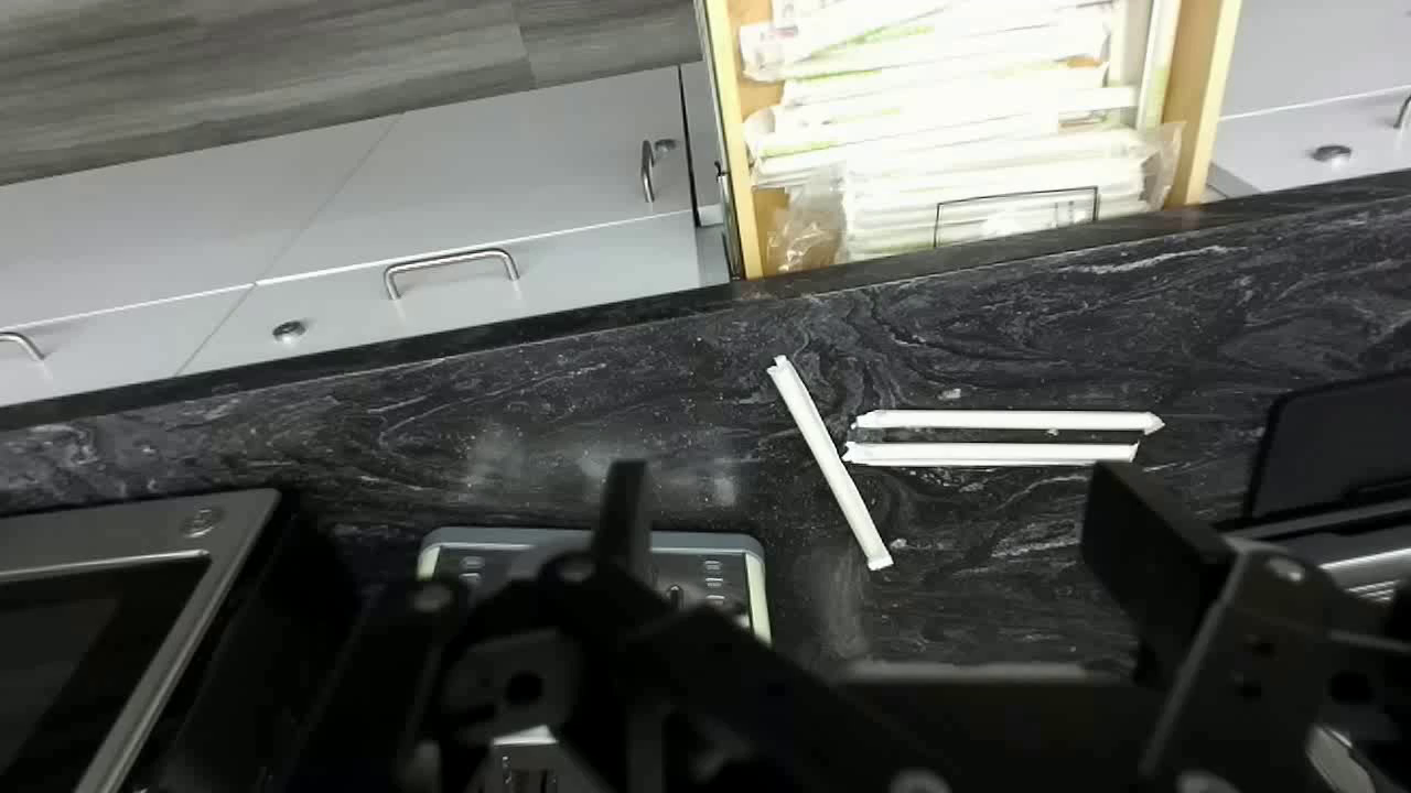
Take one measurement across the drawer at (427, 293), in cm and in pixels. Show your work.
Physical size ≈ 41.5 cm
Opposite edges: (220, 329), (694, 247)
Size in the image = sqrt((694 - 220)^2 + (329 - 247)^2) = 481 px
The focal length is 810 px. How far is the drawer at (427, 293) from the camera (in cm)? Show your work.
Depth = focal length * physical size / size in the image = 810 * 41.5 / 481 = 69.9 cm
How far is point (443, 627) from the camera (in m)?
0.101
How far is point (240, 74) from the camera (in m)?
1.279
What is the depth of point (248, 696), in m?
0.549
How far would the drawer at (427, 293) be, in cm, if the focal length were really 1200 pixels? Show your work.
Depth = focal length * physical size / size in the image = 1200 * 41.5 / 481 = 103.5 cm
